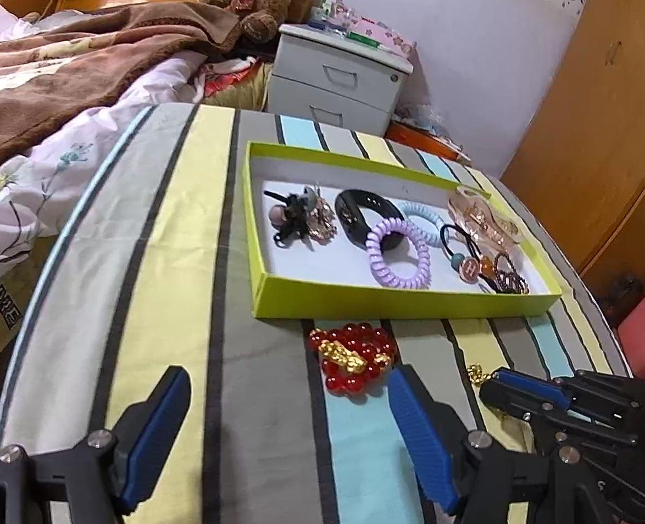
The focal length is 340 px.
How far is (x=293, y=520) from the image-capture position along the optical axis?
4.40 inches

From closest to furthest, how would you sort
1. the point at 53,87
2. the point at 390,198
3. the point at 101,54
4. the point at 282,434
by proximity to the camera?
the point at 282,434, the point at 390,198, the point at 53,87, the point at 101,54

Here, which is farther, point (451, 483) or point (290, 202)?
point (290, 202)

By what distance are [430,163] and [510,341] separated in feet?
0.98

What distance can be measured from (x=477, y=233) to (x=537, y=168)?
1.09m

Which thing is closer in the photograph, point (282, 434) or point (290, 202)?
point (282, 434)

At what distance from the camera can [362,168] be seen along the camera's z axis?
0.30 meters

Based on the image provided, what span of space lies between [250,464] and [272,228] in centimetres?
16.1

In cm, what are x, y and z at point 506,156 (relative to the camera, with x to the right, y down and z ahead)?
(87.2, -49.8, 136.4)

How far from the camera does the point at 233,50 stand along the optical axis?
2.976 ft

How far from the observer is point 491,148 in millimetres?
1358

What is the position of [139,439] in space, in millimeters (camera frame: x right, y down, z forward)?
(-45, 44, 67)

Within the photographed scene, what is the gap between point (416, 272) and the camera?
0.24m

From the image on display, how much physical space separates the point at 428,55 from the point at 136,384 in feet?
4.90

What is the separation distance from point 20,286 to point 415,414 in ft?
1.61

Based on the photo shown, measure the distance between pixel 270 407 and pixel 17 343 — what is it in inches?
5.51

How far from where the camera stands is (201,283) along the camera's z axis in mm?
186

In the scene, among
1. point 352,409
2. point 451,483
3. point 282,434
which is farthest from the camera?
point 352,409

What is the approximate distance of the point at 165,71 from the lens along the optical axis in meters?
0.56

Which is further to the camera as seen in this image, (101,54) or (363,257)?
(101,54)

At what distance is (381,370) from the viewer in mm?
183

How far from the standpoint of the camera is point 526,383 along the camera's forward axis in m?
0.18

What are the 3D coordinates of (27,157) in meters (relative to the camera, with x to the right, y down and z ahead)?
(-0.373, -0.145, 0.295)
